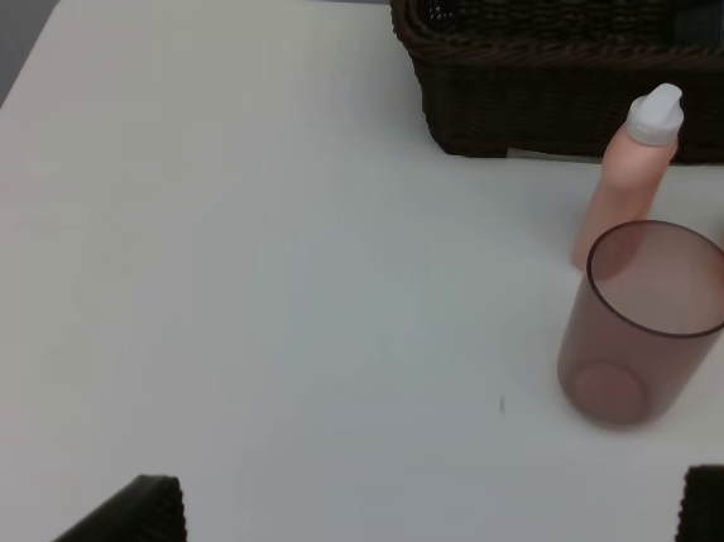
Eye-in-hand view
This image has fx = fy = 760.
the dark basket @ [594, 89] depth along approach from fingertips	0.376 m
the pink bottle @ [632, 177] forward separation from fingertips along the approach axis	0.302 m
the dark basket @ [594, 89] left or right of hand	right
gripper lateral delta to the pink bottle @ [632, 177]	right 0.116 m
